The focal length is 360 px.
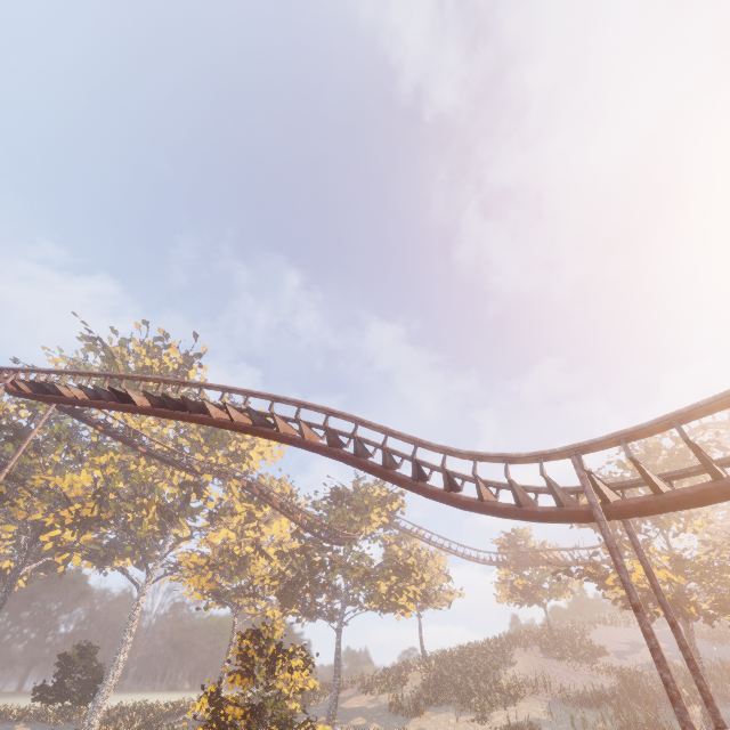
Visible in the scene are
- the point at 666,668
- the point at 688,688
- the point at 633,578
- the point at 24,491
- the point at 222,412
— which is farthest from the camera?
the point at 24,491

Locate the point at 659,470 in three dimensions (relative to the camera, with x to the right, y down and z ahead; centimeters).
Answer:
(1684, 603, 2084)

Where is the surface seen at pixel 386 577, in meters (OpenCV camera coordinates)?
(1.99, 20.09, 34.47)

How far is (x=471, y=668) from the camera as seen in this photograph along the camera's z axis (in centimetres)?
3681

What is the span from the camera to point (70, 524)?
35.4 m

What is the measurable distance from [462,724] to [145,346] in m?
51.7

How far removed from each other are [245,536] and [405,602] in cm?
2046

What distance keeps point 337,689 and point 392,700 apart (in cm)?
582

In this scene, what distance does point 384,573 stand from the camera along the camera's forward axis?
107ft

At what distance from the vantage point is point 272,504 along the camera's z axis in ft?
112

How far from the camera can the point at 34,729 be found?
32.5 meters

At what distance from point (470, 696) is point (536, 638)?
1601cm

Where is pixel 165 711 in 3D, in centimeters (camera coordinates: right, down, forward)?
(-1956, 3403, 3588)

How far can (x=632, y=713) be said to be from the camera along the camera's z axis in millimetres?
24812

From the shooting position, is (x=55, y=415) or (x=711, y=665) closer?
(x=711, y=665)

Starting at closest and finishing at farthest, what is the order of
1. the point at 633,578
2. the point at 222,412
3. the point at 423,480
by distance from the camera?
the point at 423,480 < the point at 222,412 < the point at 633,578

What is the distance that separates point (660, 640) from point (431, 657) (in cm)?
2474

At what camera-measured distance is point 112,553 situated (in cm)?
3847

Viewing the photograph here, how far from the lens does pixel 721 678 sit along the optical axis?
2672 centimetres

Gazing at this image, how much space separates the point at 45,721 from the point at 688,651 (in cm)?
5334

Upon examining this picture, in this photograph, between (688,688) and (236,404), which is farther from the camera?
(236,404)

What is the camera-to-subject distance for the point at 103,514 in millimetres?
34812
